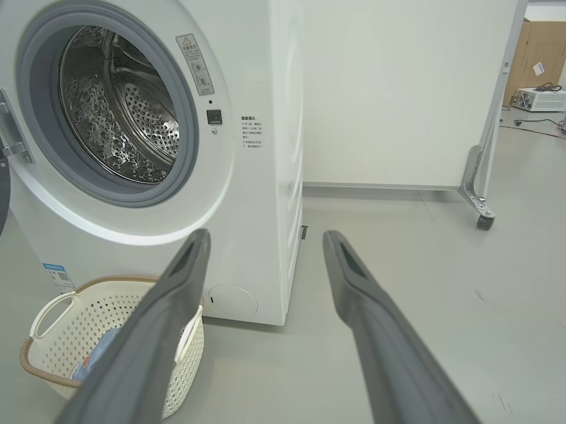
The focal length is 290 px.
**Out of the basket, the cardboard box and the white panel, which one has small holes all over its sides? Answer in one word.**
Basket

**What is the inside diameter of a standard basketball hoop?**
18 inches (about 46 cm)

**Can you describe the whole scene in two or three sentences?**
A white front-loading washing machine stands open on a pale grey floor, with a cream basket holding something blue in front of it. A white panel on a wheeled metal stand is behind it to the right, with a brown cardboard box in the background. Two grey gripper fingers reach in from the bottom of the view.

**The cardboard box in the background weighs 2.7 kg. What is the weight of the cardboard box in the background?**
The cardboard box weighs 2.7 kg.

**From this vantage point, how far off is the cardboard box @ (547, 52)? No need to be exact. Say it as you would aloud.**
two hundred thirty-eight centimetres

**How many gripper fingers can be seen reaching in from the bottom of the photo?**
Two fingers

